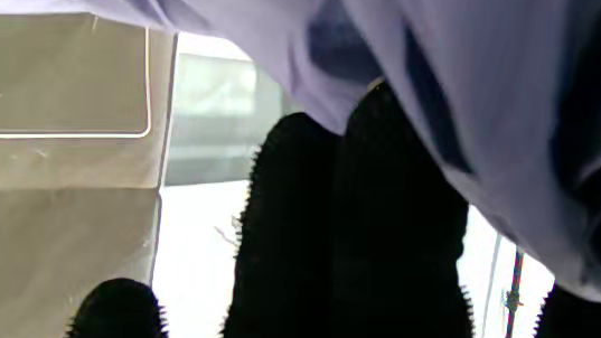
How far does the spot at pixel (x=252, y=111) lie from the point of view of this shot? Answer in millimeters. Roughly 626 mm.
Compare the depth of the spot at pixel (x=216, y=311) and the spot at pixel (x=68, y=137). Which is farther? The spot at pixel (x=216, y=311).
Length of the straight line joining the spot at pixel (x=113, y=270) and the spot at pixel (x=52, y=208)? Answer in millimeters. Roughly 75 mm.
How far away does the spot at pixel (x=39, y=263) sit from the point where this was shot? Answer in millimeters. Roughly 511 mm.
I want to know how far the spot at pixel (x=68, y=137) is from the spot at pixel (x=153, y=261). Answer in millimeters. Roughly 133 mm.
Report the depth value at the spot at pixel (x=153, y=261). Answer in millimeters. Roughly 575 mm.
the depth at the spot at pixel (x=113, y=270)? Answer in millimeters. Roughly 551 mm.
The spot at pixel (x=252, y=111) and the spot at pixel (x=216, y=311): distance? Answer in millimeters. Roughly 203 mm.
